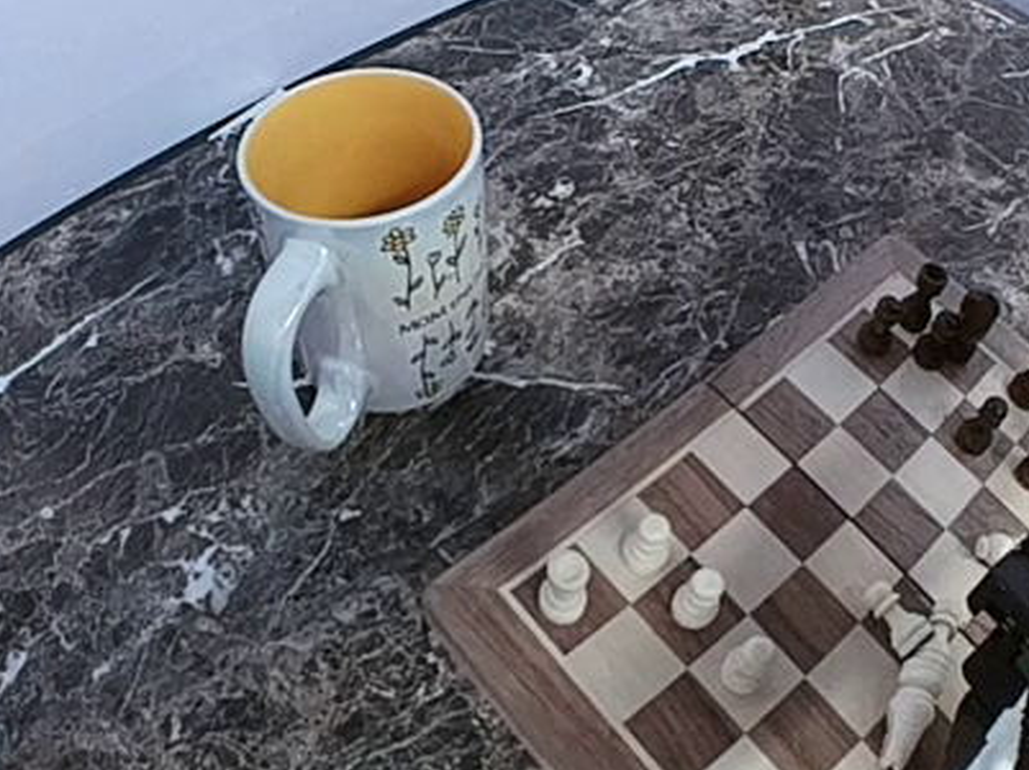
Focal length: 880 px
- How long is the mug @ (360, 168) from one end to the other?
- ~13.8 cm
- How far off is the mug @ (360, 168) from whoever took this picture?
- ~35.0 cm
